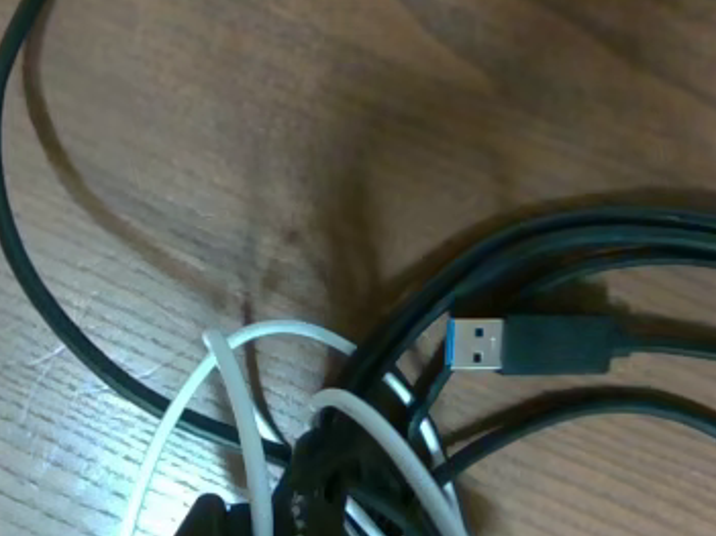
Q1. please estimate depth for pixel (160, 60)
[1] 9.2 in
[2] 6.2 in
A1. 2

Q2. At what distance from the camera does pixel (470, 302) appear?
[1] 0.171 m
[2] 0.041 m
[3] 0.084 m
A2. 1

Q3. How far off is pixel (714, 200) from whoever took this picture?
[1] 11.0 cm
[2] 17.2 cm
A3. 2

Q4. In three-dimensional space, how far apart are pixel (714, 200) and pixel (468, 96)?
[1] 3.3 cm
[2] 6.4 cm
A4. 2

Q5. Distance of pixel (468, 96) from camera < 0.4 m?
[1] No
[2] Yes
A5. 2

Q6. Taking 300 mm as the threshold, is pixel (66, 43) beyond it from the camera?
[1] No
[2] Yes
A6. 1

